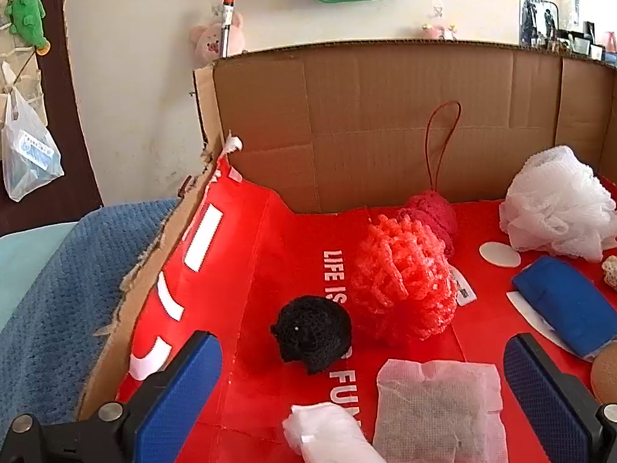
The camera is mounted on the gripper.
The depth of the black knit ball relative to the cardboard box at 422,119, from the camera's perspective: closer.
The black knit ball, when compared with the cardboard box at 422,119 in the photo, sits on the left.
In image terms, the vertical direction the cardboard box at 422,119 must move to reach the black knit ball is down.
